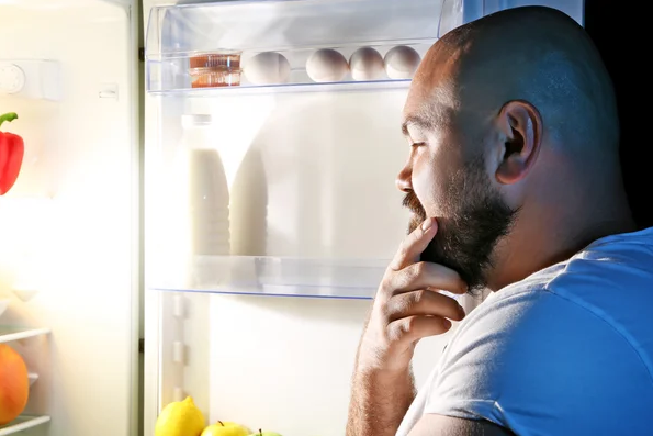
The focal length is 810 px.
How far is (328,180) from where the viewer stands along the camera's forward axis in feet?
4.95

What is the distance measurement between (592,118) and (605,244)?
14 cm

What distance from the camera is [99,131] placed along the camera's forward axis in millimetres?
1630

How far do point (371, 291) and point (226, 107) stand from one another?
17.5 inches

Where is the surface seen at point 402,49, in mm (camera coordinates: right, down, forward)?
(131, -290, 1395)

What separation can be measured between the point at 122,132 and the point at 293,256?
17.1 inches

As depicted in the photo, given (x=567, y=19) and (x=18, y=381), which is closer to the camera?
(x=567, y=19)

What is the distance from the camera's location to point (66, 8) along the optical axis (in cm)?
161

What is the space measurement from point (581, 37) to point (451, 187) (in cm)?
19

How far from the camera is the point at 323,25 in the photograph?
149 centimetres

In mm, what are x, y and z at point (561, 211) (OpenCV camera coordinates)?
(208, -6, 717)

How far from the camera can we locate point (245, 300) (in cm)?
156

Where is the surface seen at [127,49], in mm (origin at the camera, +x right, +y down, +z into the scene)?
(-394, -333, 1603)

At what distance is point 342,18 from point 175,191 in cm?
45

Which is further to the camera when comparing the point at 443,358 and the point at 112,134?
the point at 112,134

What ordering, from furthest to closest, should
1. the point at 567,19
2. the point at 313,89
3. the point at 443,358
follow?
the point at 313,89, the point at 567,19, the point at 443,358

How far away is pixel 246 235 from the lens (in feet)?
5.00

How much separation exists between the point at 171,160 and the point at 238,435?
531 millimetres

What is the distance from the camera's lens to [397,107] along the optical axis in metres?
1.46

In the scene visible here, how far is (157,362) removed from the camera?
1566 mm

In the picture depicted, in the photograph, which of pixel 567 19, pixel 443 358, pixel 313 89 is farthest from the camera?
pixel 313 89

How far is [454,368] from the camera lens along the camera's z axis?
1.92 ft

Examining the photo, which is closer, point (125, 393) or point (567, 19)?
point (567, 19)
